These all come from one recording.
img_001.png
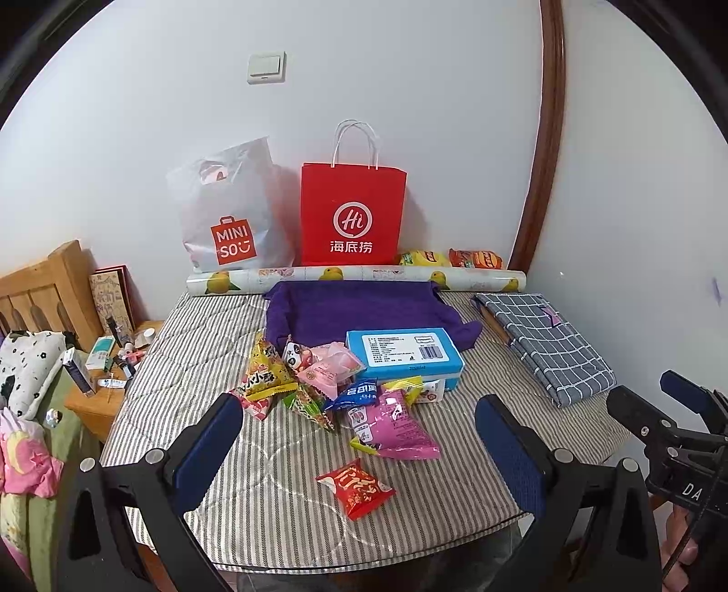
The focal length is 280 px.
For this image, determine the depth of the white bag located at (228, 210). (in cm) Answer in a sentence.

The camera is separated from the white bag located at (228, 210) by 49.2 centimetres.

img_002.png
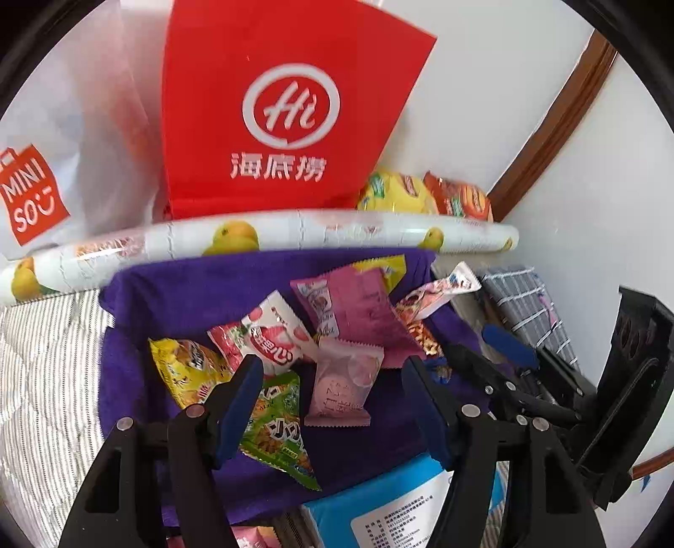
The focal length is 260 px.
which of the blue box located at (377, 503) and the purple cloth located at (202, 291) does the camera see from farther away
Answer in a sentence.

As for the blue box located at (377, 503) and the purple cloth located at (202, 291), the farther away is the purple cloth.

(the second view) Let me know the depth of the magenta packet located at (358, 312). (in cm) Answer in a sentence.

Seen from the camera, the magenta packet located at (358, 312) lies at a depth of 19.9 centimetres.

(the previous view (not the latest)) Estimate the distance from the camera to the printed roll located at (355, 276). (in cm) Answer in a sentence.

The printed roll located at (355, 276) appears at a camera distance of 60.0 centimetres.

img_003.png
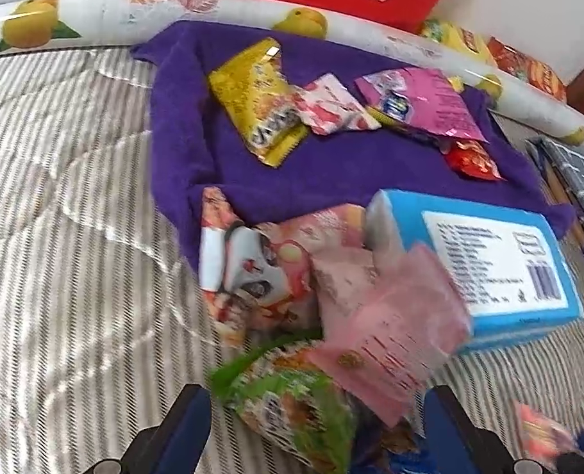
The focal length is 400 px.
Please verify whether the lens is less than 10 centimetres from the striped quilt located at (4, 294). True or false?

False

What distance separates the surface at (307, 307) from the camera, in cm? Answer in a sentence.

The z-distance from the camera to the surface at (307, 307) is 18.7 centimetres.

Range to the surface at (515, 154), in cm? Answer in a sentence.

The estimated depth of the surface at (515, 154) from the camera is 35.2 centimetres.

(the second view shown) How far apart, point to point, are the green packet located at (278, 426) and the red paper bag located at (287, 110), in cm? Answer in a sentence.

The distance separating the green packet located at (278, 426) and the red paper bag located at (287, 110) is roughly 23.5 centimetres.

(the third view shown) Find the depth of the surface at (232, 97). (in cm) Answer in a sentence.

Seen from the camera, the surface at (232, 97) lies at a depth of 26.8 centimetres.

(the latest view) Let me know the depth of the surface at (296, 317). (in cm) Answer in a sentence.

From where the picture was taken, the surface at (296, 317) is about 19.0 centimetres away.

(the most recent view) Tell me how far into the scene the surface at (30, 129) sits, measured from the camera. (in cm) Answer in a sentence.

From where the picture was taken, the surface at (30, 129) is about 23.9 centimetres away.

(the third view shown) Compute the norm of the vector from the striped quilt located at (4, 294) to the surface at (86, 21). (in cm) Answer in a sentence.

The 3D distance between the striped quilt located at (4, 294) and the surface at (86, 21) comes to 23.7 centimetres.

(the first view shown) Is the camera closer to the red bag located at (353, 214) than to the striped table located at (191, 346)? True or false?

False

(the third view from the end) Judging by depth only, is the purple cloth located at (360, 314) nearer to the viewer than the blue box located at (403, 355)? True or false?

False

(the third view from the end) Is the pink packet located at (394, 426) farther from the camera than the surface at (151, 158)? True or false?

False

